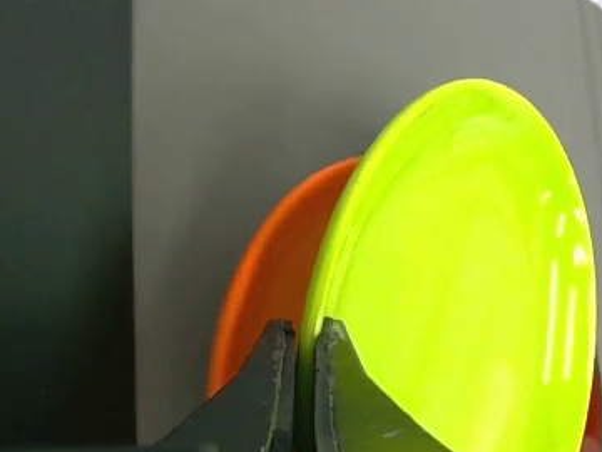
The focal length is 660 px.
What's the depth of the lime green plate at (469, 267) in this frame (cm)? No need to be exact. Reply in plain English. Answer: The range from the camera to the lime green plate at (469, 267) is 20 centimetres.
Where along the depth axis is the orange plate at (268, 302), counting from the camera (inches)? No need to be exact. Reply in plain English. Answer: Relative to the camera, the orange plate at (268, 302) sits at a depth of 8 inches.
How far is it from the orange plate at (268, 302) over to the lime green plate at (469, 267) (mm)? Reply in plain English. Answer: In the real scene, the orange plate at (268, 302) and the lime green plate at (469, 267) are separated by 62 millimetres, point to point.
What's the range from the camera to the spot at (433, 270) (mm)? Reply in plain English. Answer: The distance between the lens and the spot at (433, 270) is 187 millimetres.
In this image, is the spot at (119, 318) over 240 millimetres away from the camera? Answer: No.
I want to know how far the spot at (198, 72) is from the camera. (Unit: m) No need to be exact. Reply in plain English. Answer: The spot at (198, 72) sits 0.20 metres from the camera.
